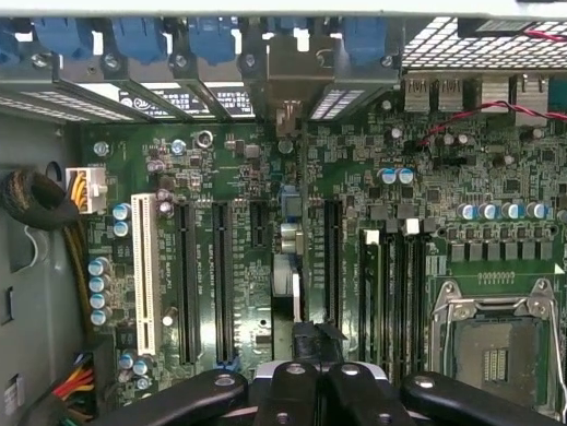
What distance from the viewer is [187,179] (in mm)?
236

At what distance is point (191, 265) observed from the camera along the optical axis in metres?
0.24

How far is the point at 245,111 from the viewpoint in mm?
211

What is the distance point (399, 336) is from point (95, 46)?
209 millimetres

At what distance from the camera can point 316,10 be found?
86mm

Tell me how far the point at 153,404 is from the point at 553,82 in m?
0.24

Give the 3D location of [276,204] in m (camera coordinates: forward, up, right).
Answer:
(0.239, 0.005, -0.003)

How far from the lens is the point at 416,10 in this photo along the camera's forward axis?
0.09m

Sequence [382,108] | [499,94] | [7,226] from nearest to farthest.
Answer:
[7,226] → [499,94] → [382,108]

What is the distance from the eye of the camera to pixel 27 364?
7.74 inches

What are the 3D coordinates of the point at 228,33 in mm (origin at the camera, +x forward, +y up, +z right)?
(115, 48, -15)

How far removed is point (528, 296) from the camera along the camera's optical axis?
0.25 meters

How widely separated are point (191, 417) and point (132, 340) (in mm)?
164

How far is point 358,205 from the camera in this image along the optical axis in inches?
9.44

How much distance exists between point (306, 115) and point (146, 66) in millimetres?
87

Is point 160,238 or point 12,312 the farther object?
point 160,238

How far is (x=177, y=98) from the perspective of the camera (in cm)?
16.7

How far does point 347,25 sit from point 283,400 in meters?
0.10

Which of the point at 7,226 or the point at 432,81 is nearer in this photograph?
the point at 7,226

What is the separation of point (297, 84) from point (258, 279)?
137mm

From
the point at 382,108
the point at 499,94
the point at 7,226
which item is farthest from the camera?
the point at 382,108

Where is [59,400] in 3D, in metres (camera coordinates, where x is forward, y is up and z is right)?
(0.198, -0.085, -0.101)

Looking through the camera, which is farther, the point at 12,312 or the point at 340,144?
the point at 340,144
